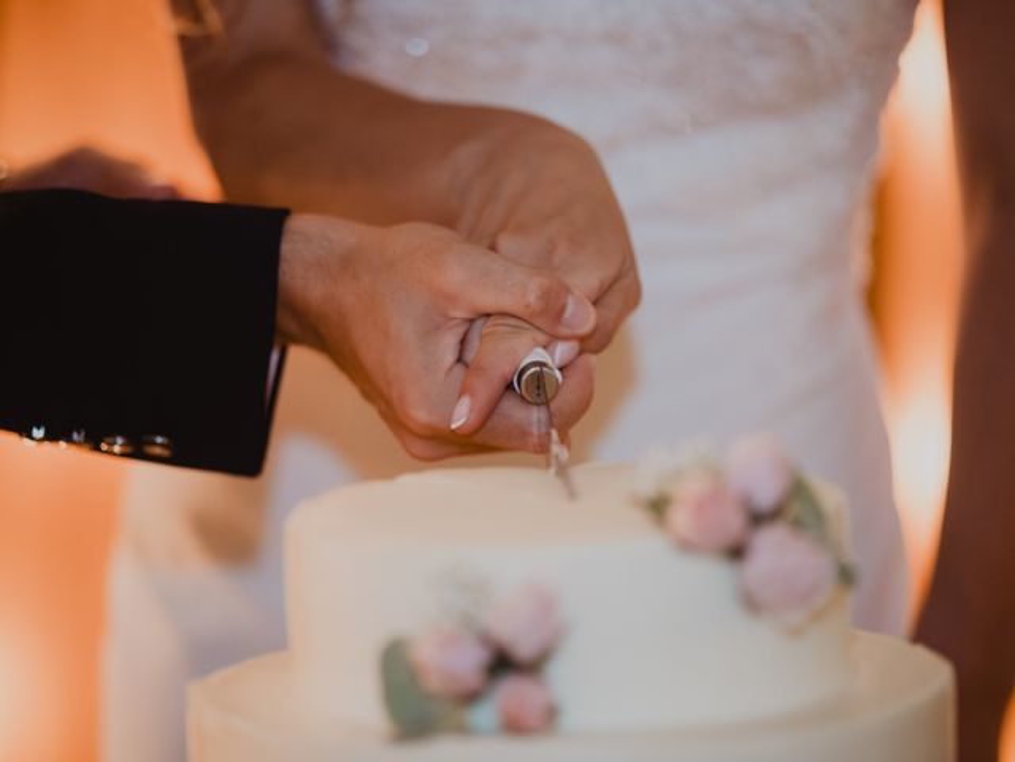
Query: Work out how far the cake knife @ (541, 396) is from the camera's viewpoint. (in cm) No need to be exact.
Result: Maybe 97 cm.
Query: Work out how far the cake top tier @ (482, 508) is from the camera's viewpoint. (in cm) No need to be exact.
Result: Maybe 87 cm.
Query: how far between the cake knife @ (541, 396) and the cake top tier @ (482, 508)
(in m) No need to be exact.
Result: That's roughly 0.10 m.
